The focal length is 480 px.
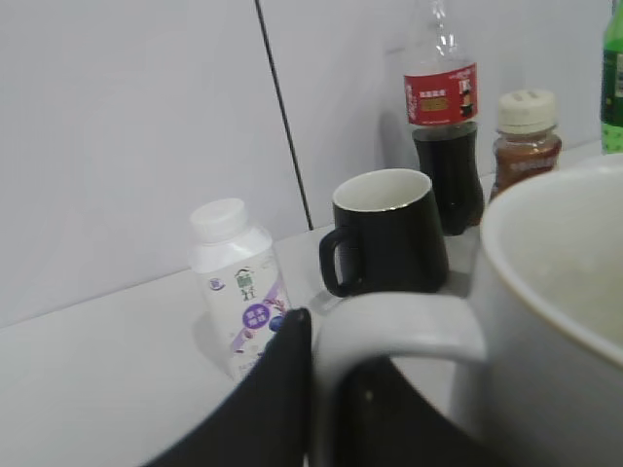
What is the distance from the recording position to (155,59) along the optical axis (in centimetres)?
43.7

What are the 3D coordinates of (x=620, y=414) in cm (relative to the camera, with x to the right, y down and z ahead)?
(4.5, 2.9, 7.0)

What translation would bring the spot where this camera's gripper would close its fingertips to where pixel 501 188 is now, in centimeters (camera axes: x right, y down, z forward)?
(11.5, -5.3, 17.8)

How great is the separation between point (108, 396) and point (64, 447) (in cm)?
4.4

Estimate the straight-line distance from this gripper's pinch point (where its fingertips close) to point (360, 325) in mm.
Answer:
29

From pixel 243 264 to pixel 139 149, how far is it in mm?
213

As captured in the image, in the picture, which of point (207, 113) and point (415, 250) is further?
point (207, 113)

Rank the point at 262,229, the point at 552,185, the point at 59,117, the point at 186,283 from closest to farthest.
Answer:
the point at 552,185, the point at 262,229, the point at 59,117, the point at 186,283

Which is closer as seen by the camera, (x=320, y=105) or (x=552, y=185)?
(x=552, y=185)

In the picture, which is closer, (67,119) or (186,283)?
(67,119)

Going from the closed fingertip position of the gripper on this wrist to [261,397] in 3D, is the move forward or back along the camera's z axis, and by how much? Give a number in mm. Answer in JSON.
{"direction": "back", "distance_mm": 41}

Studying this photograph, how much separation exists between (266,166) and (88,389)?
26.0 cm

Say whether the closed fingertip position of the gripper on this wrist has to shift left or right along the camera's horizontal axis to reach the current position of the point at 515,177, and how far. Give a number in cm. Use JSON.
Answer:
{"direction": "right", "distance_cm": 11.8}

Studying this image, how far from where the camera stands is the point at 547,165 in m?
0.28

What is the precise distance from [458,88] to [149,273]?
1.180 feet

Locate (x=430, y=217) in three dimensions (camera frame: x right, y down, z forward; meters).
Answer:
(0.092, 0.001, 0.370)

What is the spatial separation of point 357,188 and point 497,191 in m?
0.14

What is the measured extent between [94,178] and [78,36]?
128mm

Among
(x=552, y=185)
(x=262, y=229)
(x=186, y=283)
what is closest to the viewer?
(x=552, y=185)

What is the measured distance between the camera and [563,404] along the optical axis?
77 mm

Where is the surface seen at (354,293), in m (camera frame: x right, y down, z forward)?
(0.035, 0.063, 0.390)

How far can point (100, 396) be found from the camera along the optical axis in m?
0.36

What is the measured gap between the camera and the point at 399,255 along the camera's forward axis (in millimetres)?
366

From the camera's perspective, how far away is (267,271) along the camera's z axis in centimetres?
32.6

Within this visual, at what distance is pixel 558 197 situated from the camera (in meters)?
0.13

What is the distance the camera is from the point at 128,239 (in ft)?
1.62

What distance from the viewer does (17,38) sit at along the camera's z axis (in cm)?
40.4
